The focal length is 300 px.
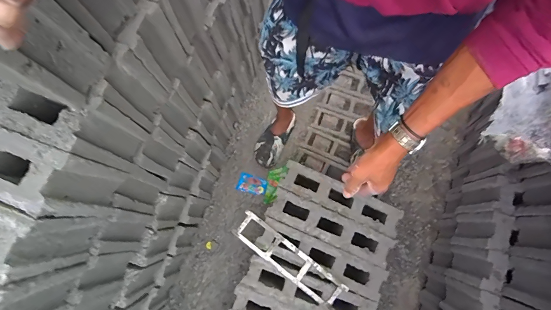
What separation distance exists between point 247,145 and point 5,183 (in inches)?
35.74

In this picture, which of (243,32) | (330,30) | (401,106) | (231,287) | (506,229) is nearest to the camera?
(330,30)

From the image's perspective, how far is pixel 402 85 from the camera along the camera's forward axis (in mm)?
595

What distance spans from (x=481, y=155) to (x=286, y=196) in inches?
24.35

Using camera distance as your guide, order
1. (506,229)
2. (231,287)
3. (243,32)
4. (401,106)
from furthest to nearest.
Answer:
(231,287), (243,32), (506,229), (401,106)

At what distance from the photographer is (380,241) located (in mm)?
934

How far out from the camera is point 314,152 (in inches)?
47.82

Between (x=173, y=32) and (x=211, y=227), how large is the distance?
0.828 meters

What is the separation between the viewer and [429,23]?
1.521 feet

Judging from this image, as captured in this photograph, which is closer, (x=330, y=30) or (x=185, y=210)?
(x=330, y=30)

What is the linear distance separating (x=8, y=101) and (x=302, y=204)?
73.8cm

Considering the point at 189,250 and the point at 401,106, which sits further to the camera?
the point at 189,250

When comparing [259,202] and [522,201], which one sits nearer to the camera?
[522,201]

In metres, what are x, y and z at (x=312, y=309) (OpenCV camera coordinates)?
(0.113, 0.466, 0.904)

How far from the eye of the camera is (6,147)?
1.490 feet

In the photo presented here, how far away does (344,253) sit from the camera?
0.932 metres

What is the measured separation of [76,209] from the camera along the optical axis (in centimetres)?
52.4

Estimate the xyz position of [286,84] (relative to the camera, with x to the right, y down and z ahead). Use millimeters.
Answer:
(28, -179, 750)

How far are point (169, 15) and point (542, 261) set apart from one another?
0.910 meters

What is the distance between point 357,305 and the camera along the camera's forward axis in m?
0.904

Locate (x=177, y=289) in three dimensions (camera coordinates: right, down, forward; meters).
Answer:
(-0.390, 0.539, 1.215)

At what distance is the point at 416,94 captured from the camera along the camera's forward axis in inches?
22.72

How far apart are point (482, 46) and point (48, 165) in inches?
23.79
